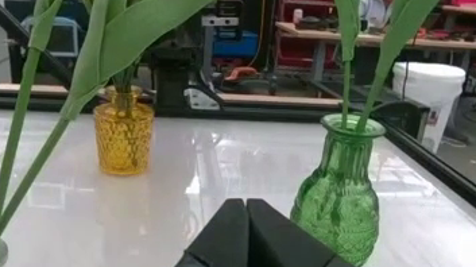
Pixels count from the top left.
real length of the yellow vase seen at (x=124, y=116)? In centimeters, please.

9.7 centimetres.

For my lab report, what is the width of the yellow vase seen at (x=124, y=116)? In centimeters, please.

6.6 centimetres.

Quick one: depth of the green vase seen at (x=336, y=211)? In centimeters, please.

35.3 centimetres.

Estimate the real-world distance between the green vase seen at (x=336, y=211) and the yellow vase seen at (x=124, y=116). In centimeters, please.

27.0 centimetres.

